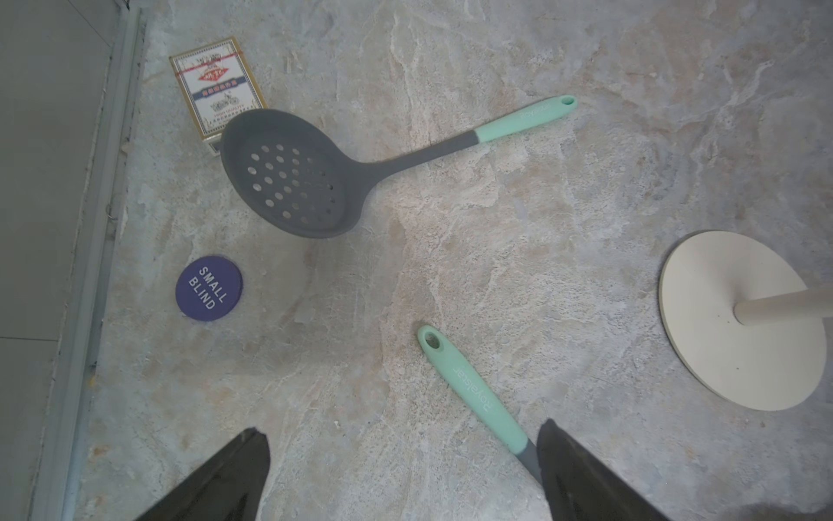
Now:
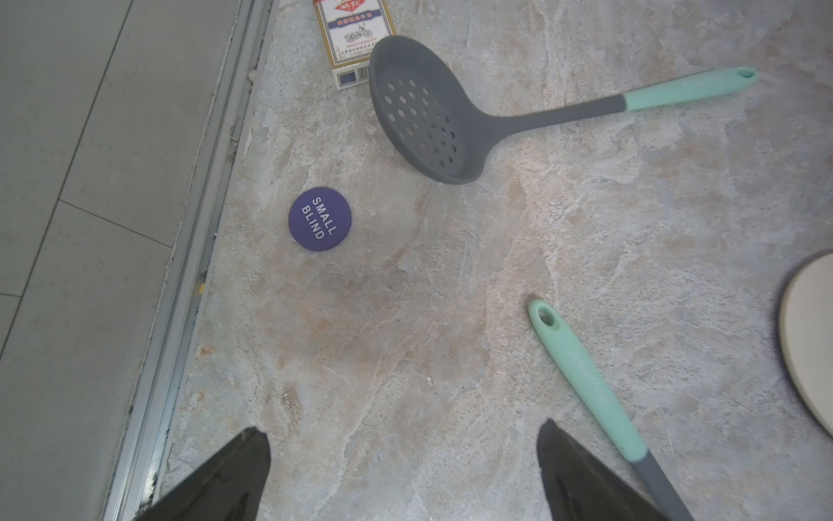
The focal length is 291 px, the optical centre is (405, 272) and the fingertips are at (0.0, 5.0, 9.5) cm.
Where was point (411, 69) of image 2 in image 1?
[276, 134]
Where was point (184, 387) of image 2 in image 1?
[77, 495]
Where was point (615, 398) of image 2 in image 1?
[499, 400]
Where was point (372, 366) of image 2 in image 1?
[279, 423]
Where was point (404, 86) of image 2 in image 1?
[270, 152]
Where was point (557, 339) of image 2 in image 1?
[443, 359]
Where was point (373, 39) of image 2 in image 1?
[240, 106]
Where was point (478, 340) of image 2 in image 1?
[378, 374]
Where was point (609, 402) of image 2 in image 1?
[492, 406]
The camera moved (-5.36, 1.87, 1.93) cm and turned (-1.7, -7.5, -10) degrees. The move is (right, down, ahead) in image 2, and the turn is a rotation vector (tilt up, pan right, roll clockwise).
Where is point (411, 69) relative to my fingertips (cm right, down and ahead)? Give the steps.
In image 1: (276, 134)
Lens distortion: small
Without the rotation = (276, 134) rotated by (1.7, 7.5, 10) degrees = (343, 113)
Shift in x = 343 − 411 = -68 px
Pixels from centre = 343 − 405 = -62 px
Depth = (focal length × move right − pixels from centre × move ahead) / shift = (291 × (-5.36) − (-62) × 1.93) / (-68) = (-1559.76 − (-119.66)) / (-68) = -1440.1 / (-68) = 21.2 cm
Right of the camera ≈ 0.5 cm
Down from the camera ≈ -13.9 cm
Offset = (right, down, depth) − fingertips = (0.5, -13.9, 21.2) − (0.0, 5.0, 9.5) = (0.5, -18.9, 11.7) cm
Between the fingers? no
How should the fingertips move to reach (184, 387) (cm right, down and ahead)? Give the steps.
In image 1: (77, 495)
Lens distortion: small
Without the rotation = (77, 495) rotated by (1.7, 7.5, 10) degrees = (131, 407)
Shift in x = 131 − 184 = -53 px
Pixels from centre = 131 − 405 = -274 px
Depth = (focal length × move right − pixels from centre × move ahead) / shift = (291 × (-5.36) − (-274) × 1.93) / (-53) = (-1559.76 − (-528.82)) / (-53) = -1030.94 / (-53) = 19.5 cm
Right of the camera ≈ -14.8 cm
Down from the camera ≈ 7.1 cm
Offset = (right, down, depth) − fingertips = (-14.8, 7.1, 19.5) − (0.0, 5.0, 9.5) = (-14.8, 2.1, 10.0) cm
Between the fingers? no
